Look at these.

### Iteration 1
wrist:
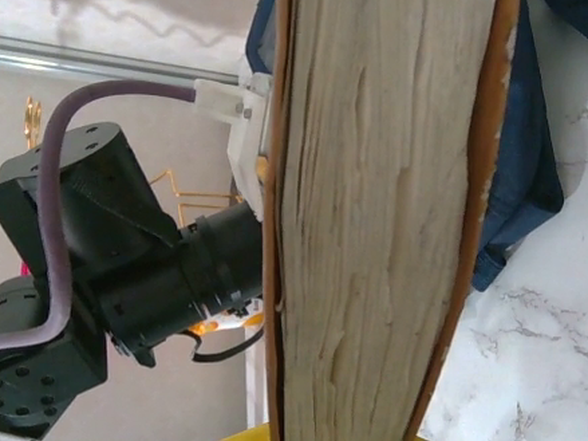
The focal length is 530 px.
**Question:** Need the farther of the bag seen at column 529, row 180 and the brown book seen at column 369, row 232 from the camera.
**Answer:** It would be the bag.

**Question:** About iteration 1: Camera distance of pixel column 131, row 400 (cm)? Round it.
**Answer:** Its depth is about 82 cm.

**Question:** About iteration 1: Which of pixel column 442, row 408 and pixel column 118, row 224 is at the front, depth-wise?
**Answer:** Pixel column 118, row 224 is in front.


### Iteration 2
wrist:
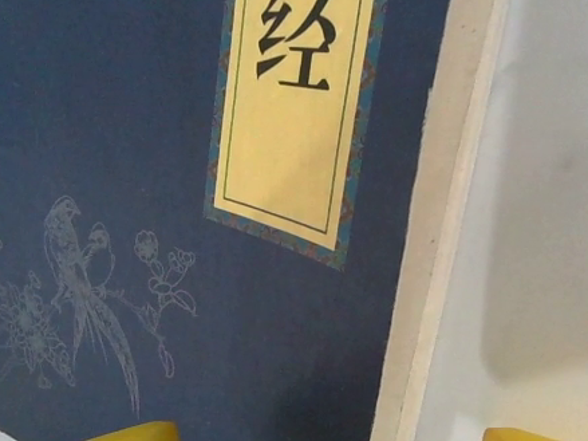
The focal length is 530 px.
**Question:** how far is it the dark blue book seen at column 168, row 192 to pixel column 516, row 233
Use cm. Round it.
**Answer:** About 7 cm.

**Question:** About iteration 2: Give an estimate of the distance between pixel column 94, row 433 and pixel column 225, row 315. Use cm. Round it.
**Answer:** 6 cm


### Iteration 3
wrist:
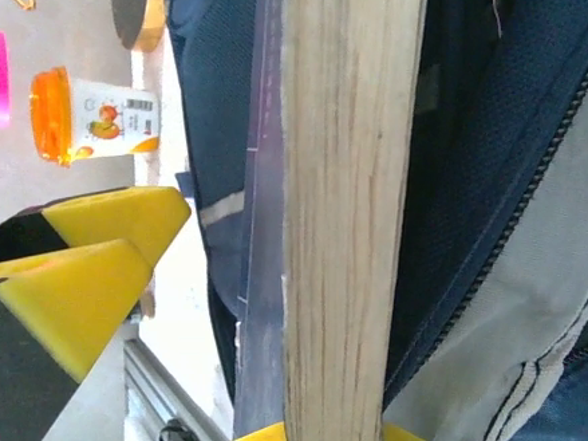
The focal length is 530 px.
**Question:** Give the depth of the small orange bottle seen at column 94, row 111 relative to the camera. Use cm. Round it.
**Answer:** The depth is 54 cm.


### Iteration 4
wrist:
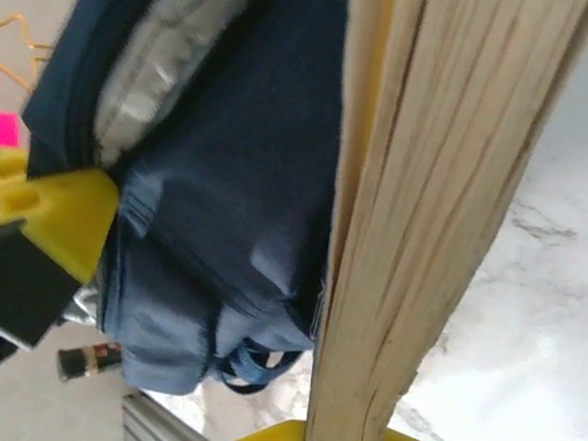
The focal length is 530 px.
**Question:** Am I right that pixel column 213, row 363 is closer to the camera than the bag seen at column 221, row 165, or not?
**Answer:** No.

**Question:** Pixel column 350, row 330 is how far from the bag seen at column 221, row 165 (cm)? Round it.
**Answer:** approx 13 cm

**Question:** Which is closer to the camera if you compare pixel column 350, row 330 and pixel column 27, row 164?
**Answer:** Should be pixel column 350, row 330.

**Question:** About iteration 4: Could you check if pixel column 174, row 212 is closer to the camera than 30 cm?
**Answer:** Yes.

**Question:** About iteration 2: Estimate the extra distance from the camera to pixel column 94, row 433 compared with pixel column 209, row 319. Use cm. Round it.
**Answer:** Pixel column 94, row 433 sits 3 cm further back.


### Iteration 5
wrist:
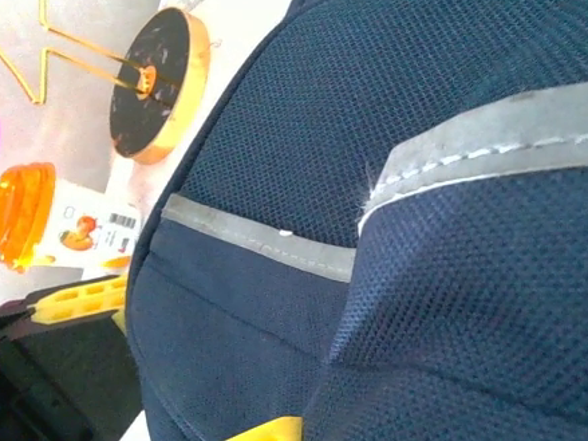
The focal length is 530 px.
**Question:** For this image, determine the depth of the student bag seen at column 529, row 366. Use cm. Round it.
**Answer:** That's 6 cm.


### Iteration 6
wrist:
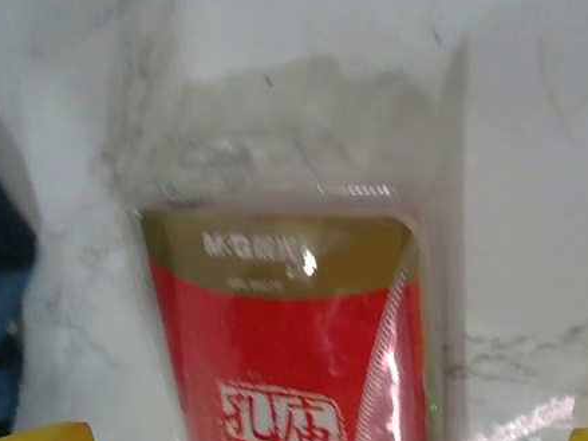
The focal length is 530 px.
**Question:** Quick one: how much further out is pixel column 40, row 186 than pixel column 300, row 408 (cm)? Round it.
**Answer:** Estimated 5 cm.

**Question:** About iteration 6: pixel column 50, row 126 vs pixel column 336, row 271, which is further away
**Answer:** Pixel column 50, row 126 is the farther one.

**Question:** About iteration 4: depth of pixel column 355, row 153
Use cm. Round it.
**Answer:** Around 6 cm.

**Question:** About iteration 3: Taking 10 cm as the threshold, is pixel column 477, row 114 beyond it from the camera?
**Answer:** No.

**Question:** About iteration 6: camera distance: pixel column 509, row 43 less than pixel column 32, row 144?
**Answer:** Yes.

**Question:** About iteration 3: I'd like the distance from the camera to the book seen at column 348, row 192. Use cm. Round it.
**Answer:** 5 cm from the camera.

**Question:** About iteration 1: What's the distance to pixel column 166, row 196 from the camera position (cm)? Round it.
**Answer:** 91 cm, roughly.

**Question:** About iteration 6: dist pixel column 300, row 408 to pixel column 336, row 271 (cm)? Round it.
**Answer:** Looks like 4 cm.

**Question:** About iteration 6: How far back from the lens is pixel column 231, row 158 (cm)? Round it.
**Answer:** Approximately 12 cm.

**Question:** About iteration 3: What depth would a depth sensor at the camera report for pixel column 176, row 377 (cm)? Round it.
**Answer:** I'd estimate 59 cm.

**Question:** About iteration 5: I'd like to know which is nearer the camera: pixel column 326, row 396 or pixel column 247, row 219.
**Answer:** Pixel column 326, row 396, it seems.

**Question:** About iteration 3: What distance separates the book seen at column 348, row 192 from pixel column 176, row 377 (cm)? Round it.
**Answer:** It comes to 59 cm.

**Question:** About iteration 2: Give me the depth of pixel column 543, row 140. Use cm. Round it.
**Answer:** Maybe 9 cm.

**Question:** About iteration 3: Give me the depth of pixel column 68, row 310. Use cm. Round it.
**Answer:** Its depth is about 15 cm.

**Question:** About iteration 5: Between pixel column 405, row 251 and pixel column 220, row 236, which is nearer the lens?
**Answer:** That's pixel column 405, row 251.

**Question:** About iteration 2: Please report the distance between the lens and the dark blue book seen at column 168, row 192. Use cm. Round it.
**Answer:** Roughly 11 cm.

